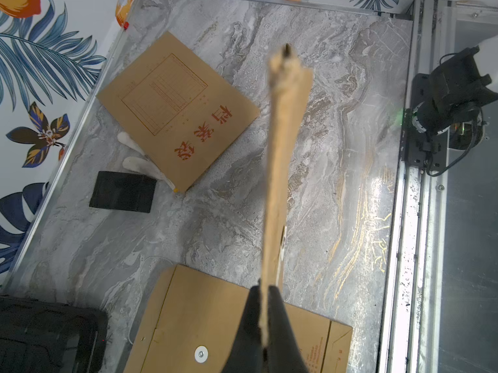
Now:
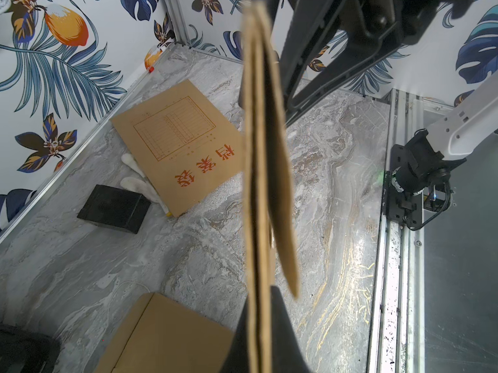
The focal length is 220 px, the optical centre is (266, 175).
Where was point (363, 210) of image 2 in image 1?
[379, 159]
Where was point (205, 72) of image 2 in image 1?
[185, 17]
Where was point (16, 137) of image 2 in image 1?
[8, 135]
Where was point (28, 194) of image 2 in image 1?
[42, 187]
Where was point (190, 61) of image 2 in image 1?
[166, 6]
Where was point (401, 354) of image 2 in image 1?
[417, 297]
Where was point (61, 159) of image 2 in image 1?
[61, 146]
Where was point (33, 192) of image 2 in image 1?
[46, 184]
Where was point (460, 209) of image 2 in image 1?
[493, 143]
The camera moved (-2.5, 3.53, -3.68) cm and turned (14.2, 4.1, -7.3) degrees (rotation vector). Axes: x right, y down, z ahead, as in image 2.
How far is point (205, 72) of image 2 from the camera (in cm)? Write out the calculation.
Same point in image 1: (185, 17)
Lens distortion: small, but non-square pixels can throw off triangulation
Estimated depth ~ 68.0 cm
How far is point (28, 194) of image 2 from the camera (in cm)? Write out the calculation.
Same point in image 1: (42, 187)
Lens distortion: small
Without the rotation = (42, 187) rotated by (-14.2, -4.1, 7.3) degrees = (-4, 213)
Parallax in x = -4 - 28 = -32 px
Pixels from centre = -4 - 266 = -270 px
Depth = (focal length * move right - pixels from centre * move ahead) / parallax = (220 * (-2.5) - (-270) * (-3.68)) / (-32) = (-550 - 993.6) / (-32) = -1543.6 / (-32) = 48.2 cm
